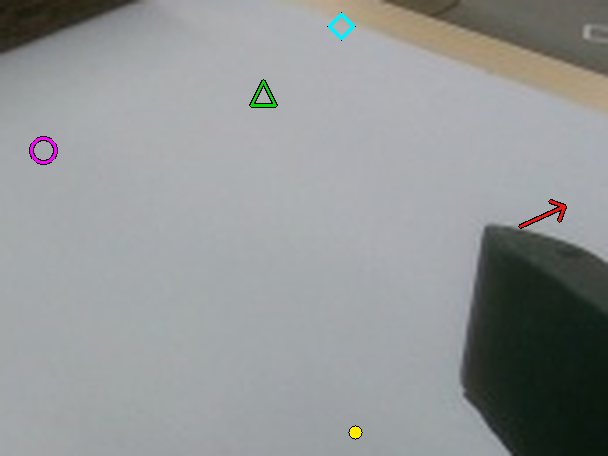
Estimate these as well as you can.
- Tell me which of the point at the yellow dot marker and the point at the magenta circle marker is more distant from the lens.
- The point at the magenta circle marker sits farther back.
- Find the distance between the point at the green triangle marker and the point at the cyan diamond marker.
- ~10.5 cm
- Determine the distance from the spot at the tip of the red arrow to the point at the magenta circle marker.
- That's roughly 23.5 cm.
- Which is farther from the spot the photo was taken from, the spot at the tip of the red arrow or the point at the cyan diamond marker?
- The farther one is the point at the cyan diamond marker.
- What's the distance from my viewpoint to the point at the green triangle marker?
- Close to 41.5 cm.
